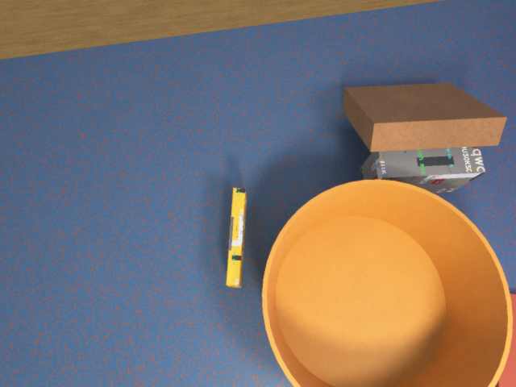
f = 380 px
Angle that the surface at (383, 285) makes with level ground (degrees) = 0
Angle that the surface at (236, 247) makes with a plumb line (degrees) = 89
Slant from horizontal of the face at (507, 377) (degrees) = 0
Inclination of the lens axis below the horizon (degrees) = 74
